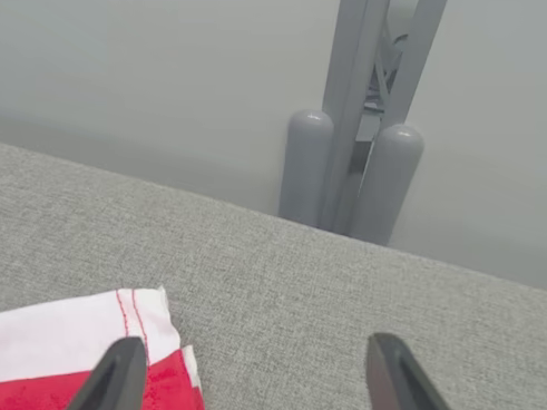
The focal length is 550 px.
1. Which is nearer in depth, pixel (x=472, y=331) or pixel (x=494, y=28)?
Pixel (x=472, y=331)
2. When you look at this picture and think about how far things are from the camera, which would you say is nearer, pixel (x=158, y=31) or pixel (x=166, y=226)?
Pixel (x=166, y=226)
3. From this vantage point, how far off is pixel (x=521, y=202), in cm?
45.4 cm
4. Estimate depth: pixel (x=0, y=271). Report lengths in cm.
20.4 cm
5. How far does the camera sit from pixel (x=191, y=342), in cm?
18.9 cm
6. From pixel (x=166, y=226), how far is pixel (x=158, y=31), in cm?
27.2 cm
